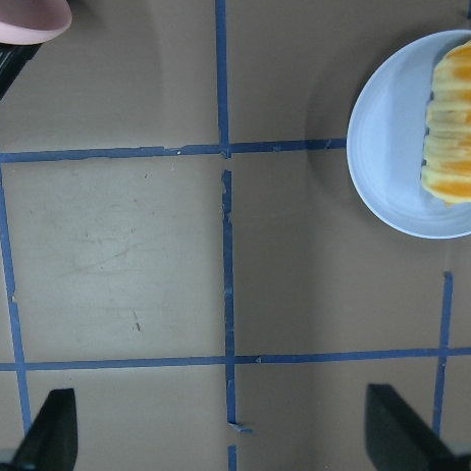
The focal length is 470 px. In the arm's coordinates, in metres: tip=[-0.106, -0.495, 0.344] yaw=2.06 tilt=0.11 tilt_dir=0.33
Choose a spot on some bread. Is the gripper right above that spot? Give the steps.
Bread: pixel (463, 119)
Going straight down, the gripper lands at: (197, 210)
Gap right in the image ≈ 0.245 m
Gap up in the image ≈ 0.093 m
Image right, in the arm's axes = (cos(yaw), sin(yaw)) = (cos(2.06), sin(2.06)) = (-0.470, 0.883)
Image up, in the arm's axes = (-sin(yaw), cos(yaw)) = (-0.883, -0.470)
Move = gap right · image right + gap up · image up = 0.245 · (-0.470, 0.883) + 0.093 · (-0.883, -0.470) = (-0.197, 0.173) m
New position = tip + move = (-0.106, -0.495) + (-0.197, 0.173) = (-0.303, -0.322) m
Distance to move = √((-0.197)² + 0.173²) = 0.262 m
Lined up (within 0.02 m)? 0.262 ≥ 0.02, so no
